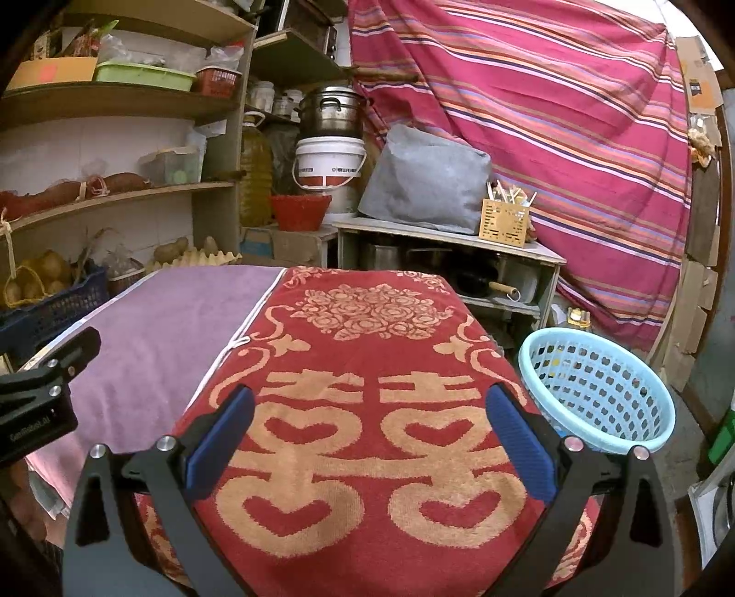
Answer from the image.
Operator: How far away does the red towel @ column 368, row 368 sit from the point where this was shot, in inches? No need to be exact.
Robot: 12 in
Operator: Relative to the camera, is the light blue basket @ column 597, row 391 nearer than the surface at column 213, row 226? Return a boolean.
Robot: true
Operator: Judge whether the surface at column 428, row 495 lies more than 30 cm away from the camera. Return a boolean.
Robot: false
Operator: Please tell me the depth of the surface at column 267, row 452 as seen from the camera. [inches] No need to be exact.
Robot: 7 in
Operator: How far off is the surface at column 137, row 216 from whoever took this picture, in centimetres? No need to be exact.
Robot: 70 cm
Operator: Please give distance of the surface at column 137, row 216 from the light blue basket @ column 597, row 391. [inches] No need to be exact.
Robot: 51 in
